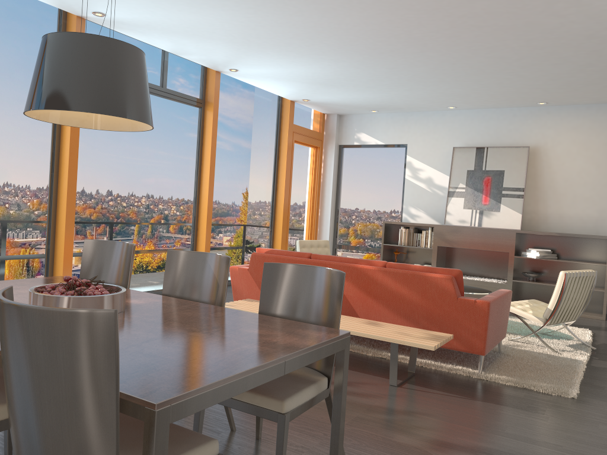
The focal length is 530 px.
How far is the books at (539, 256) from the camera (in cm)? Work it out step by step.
Endpoints: (521, 255), (557, 257)
Real span ≈ 53.5 cm
Span in the image = √((557 - 521)² + (257 - 255)²) = 36 px
Distance = focal length × real span / span in the image = 530 × 53.5 / 36 = 787.6 cm
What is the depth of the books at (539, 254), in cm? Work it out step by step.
Endpoints: (521, 254), (557, 255)
Real span ≈ 54.0 cm
Span in the image = √((557 - 521)² + (255 - 254)²) = 36 px
Distance = focal length × real span / span in the image = 530 × 54.0 / 36 = 795.0 cm
